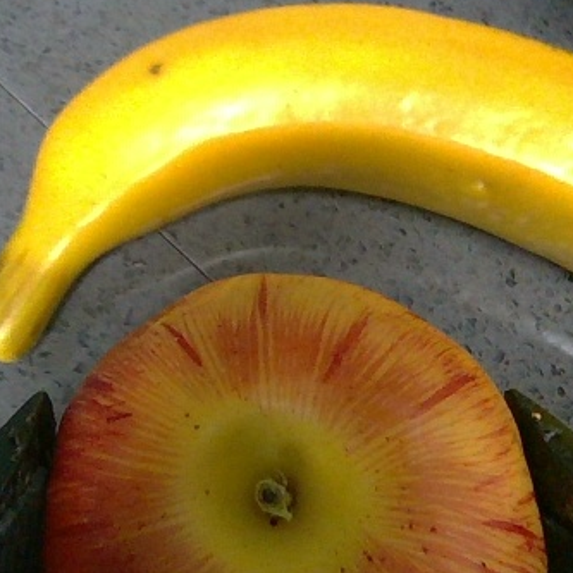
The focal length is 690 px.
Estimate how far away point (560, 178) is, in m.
0.132
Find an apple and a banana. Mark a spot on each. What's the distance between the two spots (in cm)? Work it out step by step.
Apple: at (293, 482), depth: about 7.6 cm
Banana: at (496, 129), depth: about 13.4 cm
Difference across the image: about 6.9 cm
Depth difference = 13.4 - 7.6 = 5.8 cm
Distance = sqrt(difference across the image^2 + depth difference^2) = sqrt(6.9^2 + 5.8^2) = 9.0 cm
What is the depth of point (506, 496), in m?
0.074
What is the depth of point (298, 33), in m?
0.144
